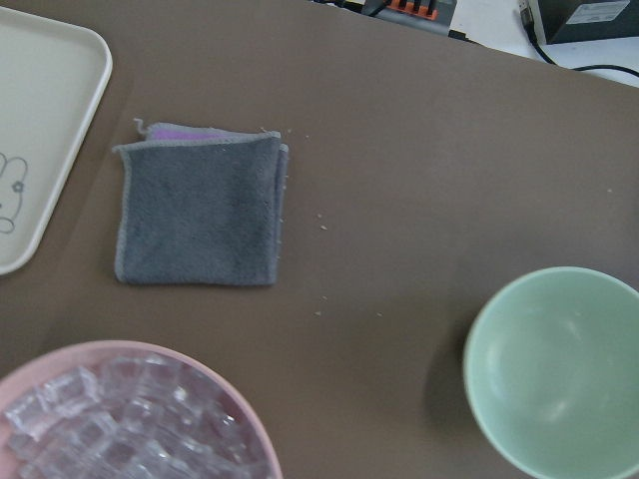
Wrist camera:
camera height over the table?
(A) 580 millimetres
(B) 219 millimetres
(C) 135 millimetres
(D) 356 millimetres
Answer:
(D)
